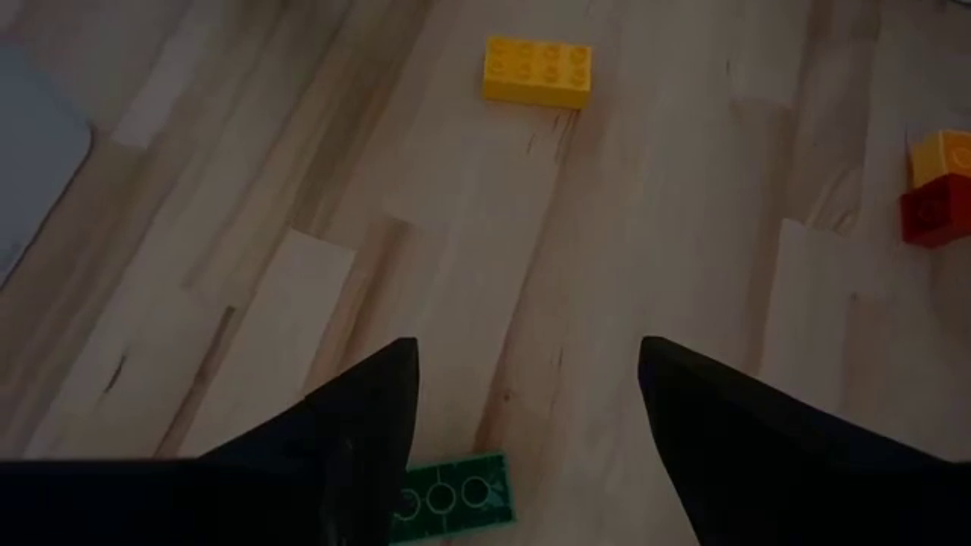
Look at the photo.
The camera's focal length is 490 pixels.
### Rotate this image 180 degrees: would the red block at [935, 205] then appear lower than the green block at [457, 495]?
Yes.

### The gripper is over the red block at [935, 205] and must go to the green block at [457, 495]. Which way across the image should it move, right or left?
Left.

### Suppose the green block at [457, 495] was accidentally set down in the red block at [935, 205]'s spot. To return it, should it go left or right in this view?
Left.

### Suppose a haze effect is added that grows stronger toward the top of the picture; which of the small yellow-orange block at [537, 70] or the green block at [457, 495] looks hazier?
The small yellow-orange block.

